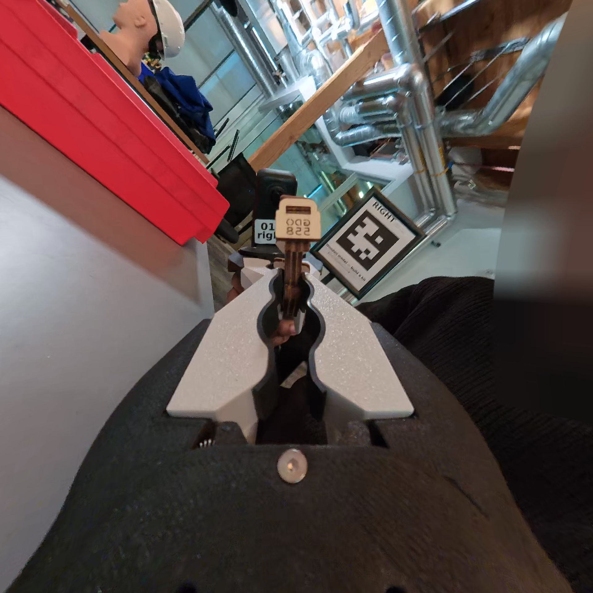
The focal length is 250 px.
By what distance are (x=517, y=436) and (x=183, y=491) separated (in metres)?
0.26

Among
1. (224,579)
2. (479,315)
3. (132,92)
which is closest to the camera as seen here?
(224,579)

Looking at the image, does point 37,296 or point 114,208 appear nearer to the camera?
point 37,296

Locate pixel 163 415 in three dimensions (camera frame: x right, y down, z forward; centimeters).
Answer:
(-3.4, 3.0, 6.3)

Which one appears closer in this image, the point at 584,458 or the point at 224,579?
the point at 224,579

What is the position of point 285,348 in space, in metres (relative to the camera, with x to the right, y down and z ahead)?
(-0.018, 0.086, 0.413)

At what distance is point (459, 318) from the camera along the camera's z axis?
293 millimetres

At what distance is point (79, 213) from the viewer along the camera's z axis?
238 mm

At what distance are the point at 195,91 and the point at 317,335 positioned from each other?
1.70 m

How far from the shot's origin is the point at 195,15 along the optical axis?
2236 millimetres

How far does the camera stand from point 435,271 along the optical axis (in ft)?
9.33

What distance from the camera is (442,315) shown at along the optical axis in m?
0.32

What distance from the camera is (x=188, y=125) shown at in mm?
1411

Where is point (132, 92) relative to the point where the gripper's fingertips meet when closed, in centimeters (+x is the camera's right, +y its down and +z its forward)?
(-27.8, -33.3, 27.0)

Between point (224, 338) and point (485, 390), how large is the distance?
25.4 cm

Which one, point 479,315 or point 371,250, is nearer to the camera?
point 479,315

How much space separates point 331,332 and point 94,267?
0.697ft

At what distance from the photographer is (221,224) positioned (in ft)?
6.90

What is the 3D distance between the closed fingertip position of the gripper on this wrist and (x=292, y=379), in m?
0.78

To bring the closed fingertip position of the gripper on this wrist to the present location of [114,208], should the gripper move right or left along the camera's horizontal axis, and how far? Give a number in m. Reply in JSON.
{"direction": "left", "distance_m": 0.220}

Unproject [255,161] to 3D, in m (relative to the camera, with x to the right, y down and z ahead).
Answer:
(-0.430, -1.403, 2.595)

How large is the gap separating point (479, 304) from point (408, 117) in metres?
2.85

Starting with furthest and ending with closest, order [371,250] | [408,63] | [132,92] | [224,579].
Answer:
1. [408,63]
2. [371,250]
3. [132,92]
4. [224,579]

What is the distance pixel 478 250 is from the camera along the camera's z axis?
8.845 feet

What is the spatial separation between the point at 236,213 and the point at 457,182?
9.323ft

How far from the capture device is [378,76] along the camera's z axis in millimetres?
2351

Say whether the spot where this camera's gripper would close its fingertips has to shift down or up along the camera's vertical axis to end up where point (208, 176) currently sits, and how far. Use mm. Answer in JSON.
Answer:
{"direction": "up", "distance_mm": 232}
